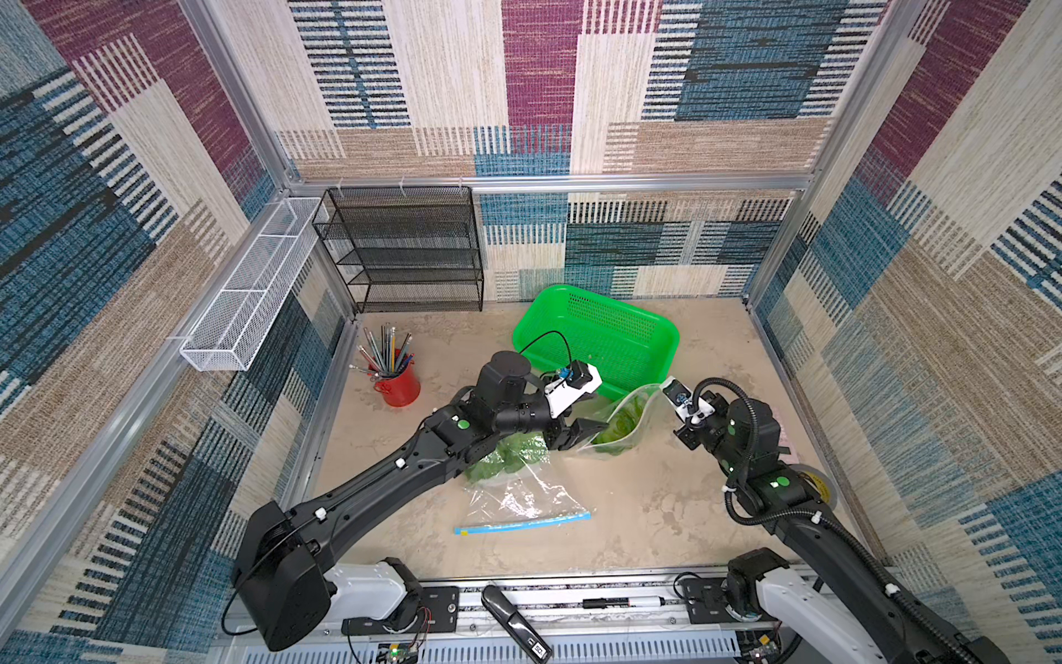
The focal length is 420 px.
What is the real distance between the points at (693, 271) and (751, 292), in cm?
19.3
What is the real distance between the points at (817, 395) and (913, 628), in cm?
66.2
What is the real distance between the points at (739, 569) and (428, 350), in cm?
87.3
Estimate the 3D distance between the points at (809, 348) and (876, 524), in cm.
39.6
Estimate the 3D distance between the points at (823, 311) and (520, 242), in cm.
74.4
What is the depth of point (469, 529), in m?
0.818
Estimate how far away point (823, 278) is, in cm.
96.2
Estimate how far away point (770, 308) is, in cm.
118.2
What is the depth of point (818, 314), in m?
0.983
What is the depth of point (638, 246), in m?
1.131
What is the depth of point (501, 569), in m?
0.794
